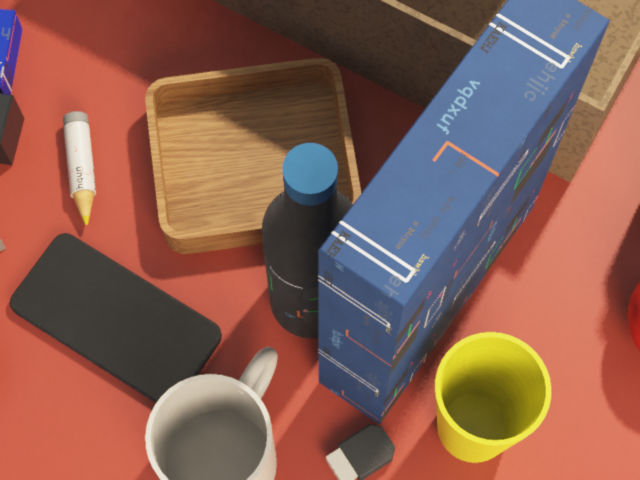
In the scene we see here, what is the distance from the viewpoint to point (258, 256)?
95.0cm

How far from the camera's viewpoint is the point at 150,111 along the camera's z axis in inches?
37.57

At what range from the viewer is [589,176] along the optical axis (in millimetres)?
971

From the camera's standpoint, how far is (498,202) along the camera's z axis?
2.460 ft

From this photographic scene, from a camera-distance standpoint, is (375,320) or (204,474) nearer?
(375,320)

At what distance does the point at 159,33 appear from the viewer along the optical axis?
1011 mm

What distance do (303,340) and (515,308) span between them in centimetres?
15.0

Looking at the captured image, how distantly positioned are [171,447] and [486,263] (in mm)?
246

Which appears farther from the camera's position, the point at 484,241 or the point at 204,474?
the point at 204,474

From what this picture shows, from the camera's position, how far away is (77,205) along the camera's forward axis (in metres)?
0.950

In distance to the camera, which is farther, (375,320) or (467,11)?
(467,11)

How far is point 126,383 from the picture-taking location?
0.911 meters

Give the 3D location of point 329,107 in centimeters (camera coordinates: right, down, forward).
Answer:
(0.7, -9.8, 98.7)

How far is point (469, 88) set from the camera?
0.694m

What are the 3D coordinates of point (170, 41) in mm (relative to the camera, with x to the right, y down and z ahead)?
(-113, -150, 1009)

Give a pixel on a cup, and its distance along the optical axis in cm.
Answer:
[489, 395], 90.5 cm

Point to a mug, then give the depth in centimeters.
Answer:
[215, 427], 90.3 centimeters

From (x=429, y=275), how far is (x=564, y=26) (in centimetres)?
15.5

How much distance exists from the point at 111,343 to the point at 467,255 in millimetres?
280
